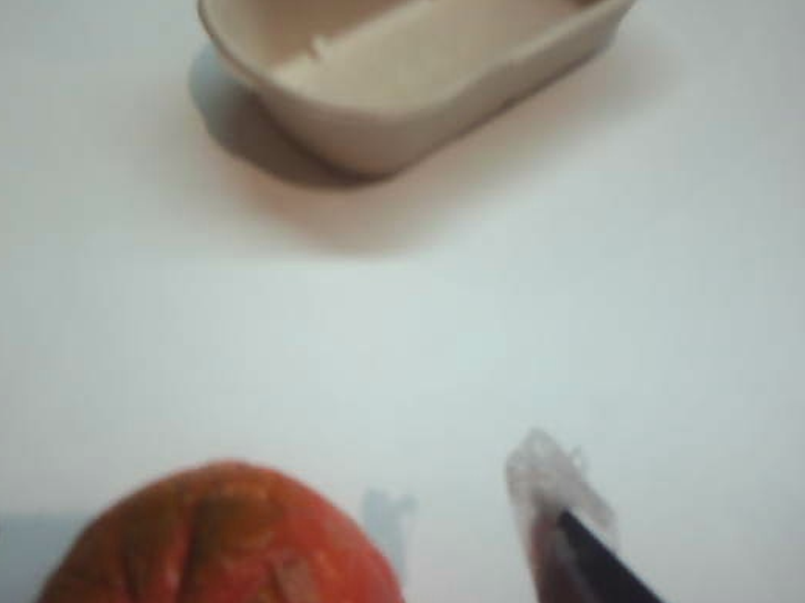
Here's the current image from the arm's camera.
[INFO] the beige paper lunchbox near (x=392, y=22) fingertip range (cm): 27
